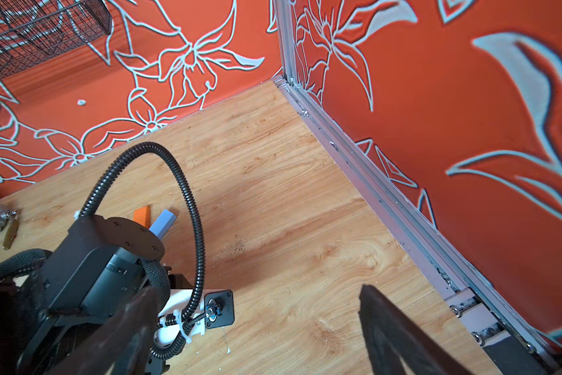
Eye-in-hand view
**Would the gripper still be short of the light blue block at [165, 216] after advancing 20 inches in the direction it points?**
nope

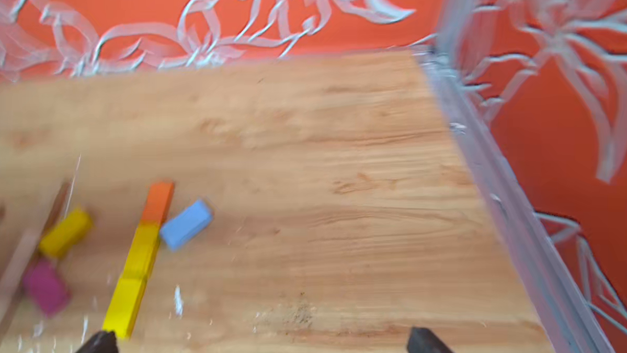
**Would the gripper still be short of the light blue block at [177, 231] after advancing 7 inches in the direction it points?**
yep

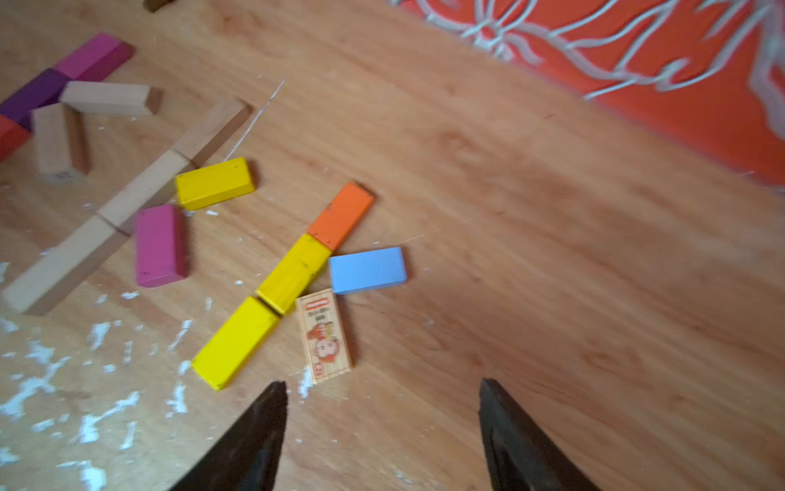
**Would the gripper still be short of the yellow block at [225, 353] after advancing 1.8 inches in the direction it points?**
yep

